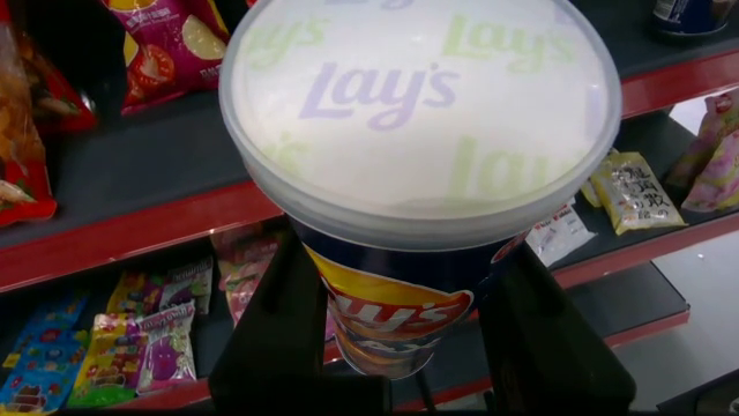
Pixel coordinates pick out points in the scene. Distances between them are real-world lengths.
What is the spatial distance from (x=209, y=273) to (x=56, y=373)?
0.34 m

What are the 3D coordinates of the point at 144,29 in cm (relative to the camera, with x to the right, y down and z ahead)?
(-25.0, -20.8, 41.0)

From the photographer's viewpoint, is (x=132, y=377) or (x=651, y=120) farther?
(x=651, y=120)

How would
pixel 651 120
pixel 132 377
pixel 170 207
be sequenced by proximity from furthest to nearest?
pixel 651 120 → pixel 132 377 → pixel 170 207

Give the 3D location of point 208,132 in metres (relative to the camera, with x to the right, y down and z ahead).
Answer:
(-0.177, -0.092, 0.405)

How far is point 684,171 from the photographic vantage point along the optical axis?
2.444ft

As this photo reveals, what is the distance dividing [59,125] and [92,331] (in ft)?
1.59

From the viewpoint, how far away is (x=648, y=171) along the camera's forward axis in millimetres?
789

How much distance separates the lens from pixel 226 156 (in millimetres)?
370

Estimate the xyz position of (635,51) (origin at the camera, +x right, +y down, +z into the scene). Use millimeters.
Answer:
(274, -172, 385)

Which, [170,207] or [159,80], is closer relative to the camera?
[170,207]

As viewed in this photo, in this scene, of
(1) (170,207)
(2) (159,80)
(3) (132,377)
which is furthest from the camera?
(3) (132,377)

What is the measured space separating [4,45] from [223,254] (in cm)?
49.2

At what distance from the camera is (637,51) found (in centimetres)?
38.4

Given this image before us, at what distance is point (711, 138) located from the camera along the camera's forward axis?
2.205 ft

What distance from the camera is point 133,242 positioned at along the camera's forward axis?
0.35m

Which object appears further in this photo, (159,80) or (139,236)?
(159,80)

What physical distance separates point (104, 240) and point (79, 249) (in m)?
0.03

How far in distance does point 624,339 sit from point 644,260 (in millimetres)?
434

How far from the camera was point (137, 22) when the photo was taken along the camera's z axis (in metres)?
0.41

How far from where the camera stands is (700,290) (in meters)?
1.16

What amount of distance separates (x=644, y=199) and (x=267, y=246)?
0.78 m

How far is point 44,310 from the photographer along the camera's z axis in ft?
2.58
